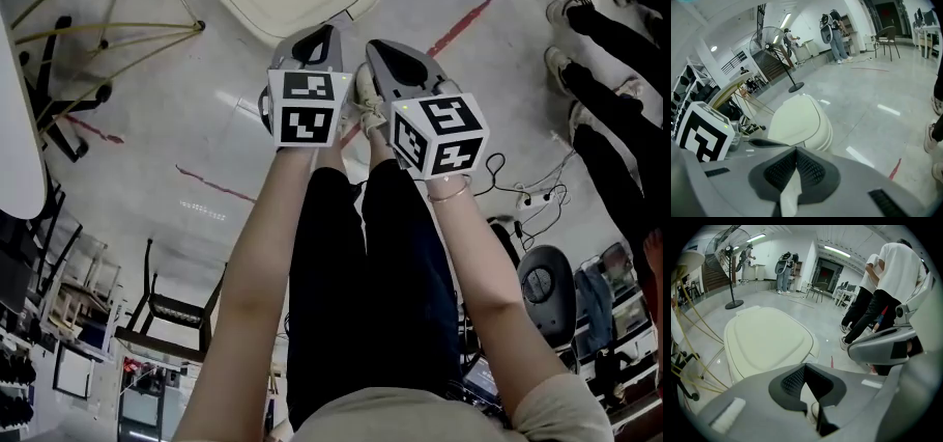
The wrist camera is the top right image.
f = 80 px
the bin seen at column 799, row 118 to the surface at column 820, row 41 straight line	12.3 feet
distance from camera to the bin seen at column 799, row 118	0.8 feet
the surface at column 837, row 125 vs the surface at column 773, row 57 nearer	the surface at column 837, row 125
